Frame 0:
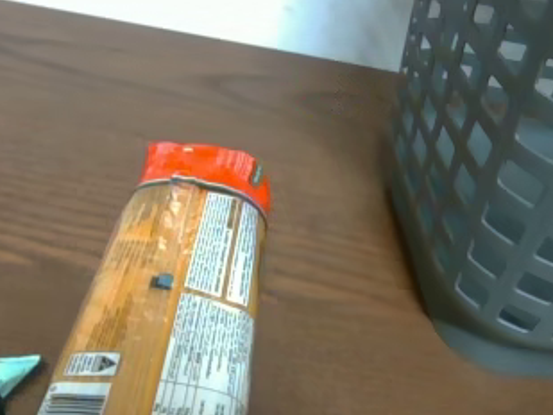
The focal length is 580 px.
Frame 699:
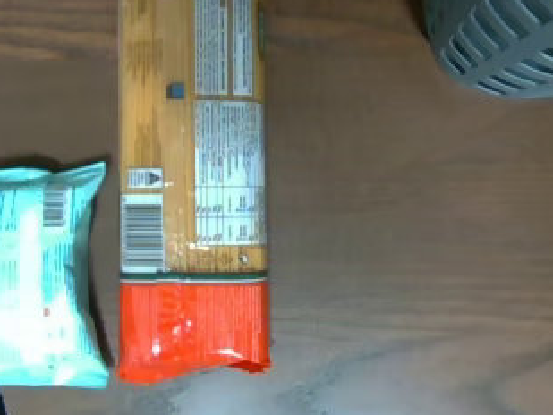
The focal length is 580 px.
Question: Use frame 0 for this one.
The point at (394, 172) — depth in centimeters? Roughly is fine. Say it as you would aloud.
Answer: forty centimetres

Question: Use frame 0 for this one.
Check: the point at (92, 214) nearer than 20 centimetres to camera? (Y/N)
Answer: N

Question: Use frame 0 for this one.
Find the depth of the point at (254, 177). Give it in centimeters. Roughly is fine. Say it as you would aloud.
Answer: thirty-six centimetres

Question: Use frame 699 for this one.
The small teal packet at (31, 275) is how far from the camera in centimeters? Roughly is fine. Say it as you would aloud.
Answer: thirty-two centimetres

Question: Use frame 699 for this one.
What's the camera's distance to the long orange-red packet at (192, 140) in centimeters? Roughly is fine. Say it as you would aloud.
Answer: thirty-two centimetres

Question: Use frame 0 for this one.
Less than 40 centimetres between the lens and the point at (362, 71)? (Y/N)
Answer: N

